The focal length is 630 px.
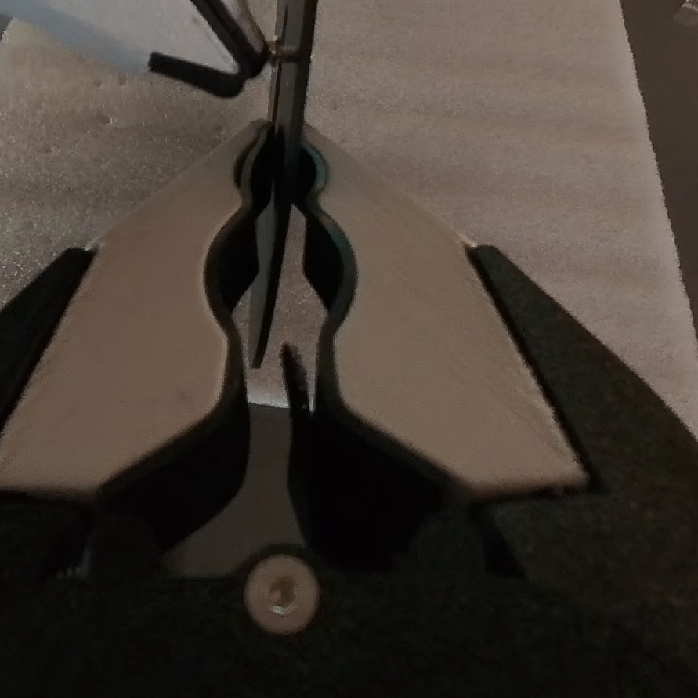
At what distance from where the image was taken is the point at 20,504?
0.07 metres

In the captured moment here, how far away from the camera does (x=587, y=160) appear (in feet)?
0.86

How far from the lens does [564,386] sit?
0.08 m

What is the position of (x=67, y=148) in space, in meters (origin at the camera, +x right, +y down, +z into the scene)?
(-0.116, -0.083, 0.238)

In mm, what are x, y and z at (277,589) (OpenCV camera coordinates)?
(-7, 19, 60)

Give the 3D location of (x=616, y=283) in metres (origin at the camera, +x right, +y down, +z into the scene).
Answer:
(0.097, -0.028, 0.244)

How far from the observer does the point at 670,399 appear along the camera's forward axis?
0.760ft

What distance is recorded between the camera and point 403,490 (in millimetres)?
74

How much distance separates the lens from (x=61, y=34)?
0.287 ft

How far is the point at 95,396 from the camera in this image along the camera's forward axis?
0.07 m

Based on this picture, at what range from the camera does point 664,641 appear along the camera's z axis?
6.3cm

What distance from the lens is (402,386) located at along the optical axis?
78 mm
